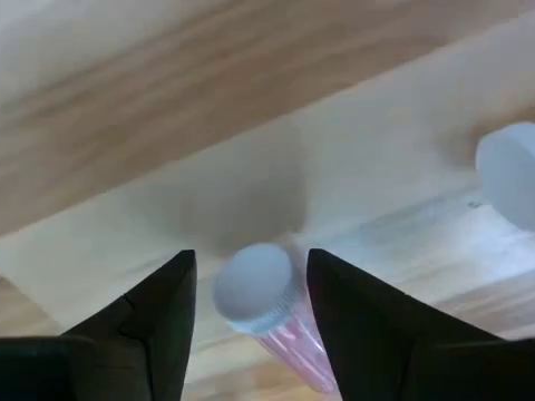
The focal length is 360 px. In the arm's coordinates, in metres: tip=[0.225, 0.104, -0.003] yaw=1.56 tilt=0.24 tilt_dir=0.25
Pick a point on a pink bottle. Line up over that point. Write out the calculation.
Pink bottle: at (273, 314)
Going straight down, the gripper lands at: (252, 266)
Offset right in the picture: about 0.004 m
Offset up in the picture: about -0.004 m
Picture right, in the arm's axes = (cos(yaw), sin(yaw)) = (cos(1.56), sin(1.56)) = (0.011, 1.000)
Picture up, in the arm's axes = (-sin(yaw), cos(yaw)) = (-1.000, 0.011)
Move = offset right * picture right + offset up * picture up = 0.004 * (0.011, 1.000) + (-0.004) * (-1.000, 0.011) = (0.004, 0.004) m
Goal = tip + move = (0.225, 0.104) + (0.004, 0.004) = (0.229, 0.108) m
Distance to move = sqrt(0.004^2 + 0.004^2) = 0.006 m
Lined up before the move (within 0.02 m)? 0.006 < 0.02, so yes
